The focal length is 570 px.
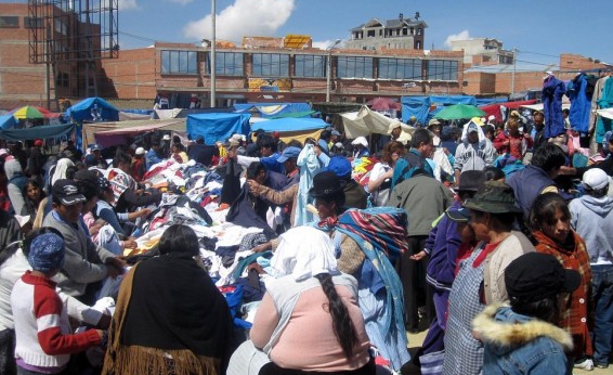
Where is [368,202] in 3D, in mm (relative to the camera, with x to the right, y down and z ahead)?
(702, 165, 6492)

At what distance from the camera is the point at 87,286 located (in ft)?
12.4

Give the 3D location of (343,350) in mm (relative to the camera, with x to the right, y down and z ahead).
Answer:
(166, 725, 2556)

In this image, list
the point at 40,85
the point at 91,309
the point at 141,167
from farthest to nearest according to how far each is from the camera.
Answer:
the point at 40,85 → the point at 141,167 → the point at 91,309

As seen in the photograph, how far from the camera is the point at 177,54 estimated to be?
174ft

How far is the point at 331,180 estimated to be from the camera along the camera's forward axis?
3.97 m

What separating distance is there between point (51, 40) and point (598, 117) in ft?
122

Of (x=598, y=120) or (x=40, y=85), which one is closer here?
(x=598, y=120)

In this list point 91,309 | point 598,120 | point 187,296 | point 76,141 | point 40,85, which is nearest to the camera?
point 187,296

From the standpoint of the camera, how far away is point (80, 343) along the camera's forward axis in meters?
3.06

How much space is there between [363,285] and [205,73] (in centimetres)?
5220

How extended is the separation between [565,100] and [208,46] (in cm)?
4189

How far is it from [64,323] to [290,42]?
187ft

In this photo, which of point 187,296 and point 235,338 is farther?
point 235,338

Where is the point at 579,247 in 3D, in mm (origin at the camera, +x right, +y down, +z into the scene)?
(1695, 373, 3583)

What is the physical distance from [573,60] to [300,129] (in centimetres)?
4794

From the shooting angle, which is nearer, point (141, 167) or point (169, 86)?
point (141, 167)

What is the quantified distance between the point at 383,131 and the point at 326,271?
1270 cm

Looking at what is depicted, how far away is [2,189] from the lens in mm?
6791

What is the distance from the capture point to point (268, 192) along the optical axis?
634 cm

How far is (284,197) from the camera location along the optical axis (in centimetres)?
638

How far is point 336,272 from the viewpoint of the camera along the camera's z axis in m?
2.82

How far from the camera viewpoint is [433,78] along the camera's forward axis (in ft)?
194
